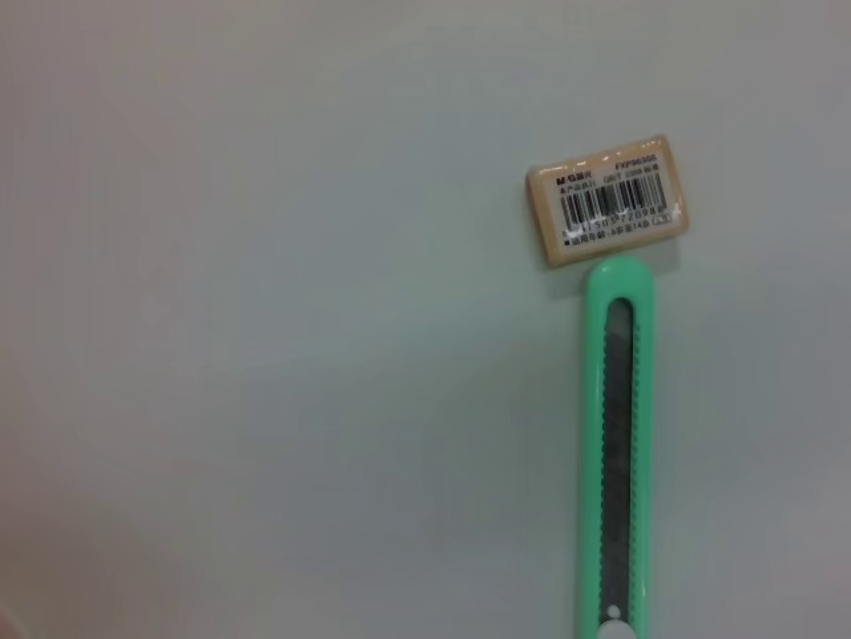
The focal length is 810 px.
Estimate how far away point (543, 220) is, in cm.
19.2
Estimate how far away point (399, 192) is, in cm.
19.9
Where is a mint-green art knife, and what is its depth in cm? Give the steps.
Position in the image: (618, 312)
Endpoints: (582, 447), (649, 448)
Apparent size = √((649 − 582)² + (448 − 447)²) = 67 px
Actual size ≈ 1.6 cm
Distance = focal length × actual size / apparent size = 810 × 1.6 / 67 = 19.3 cm
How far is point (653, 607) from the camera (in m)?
0.192
